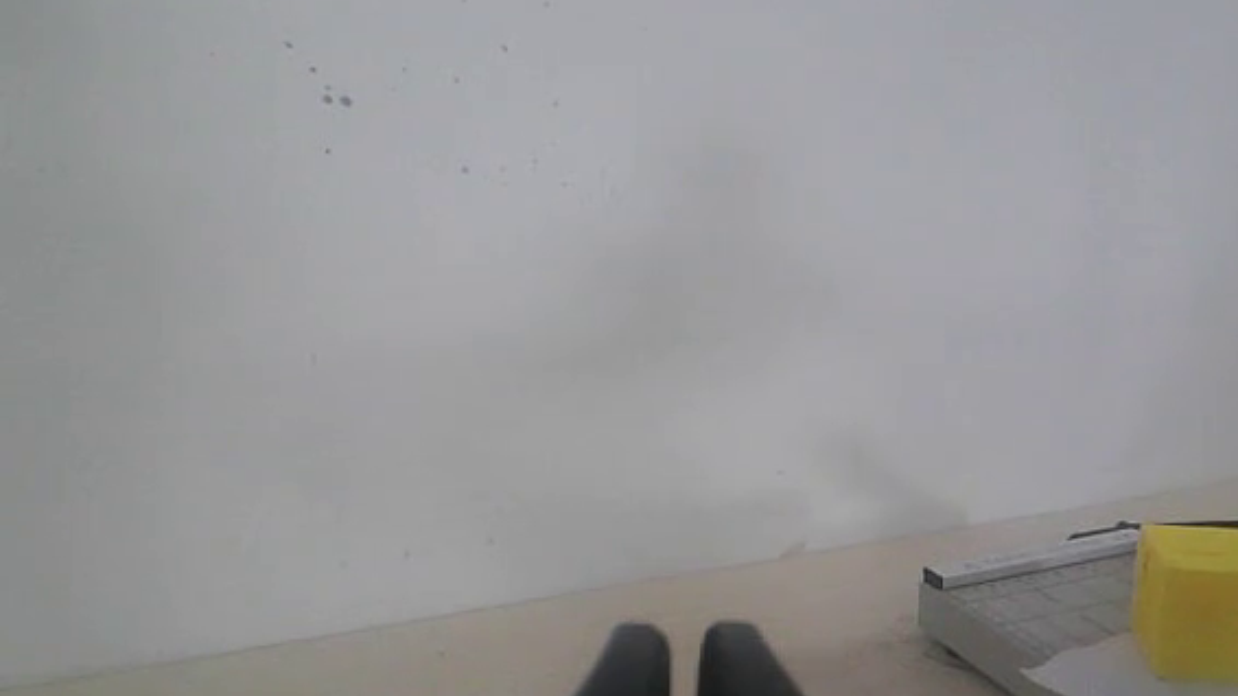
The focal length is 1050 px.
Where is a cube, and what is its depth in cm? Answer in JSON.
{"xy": [1217, 592], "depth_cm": 51.6}
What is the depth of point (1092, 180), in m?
0.777
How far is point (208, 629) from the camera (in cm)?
65.3
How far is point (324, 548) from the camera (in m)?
0.660
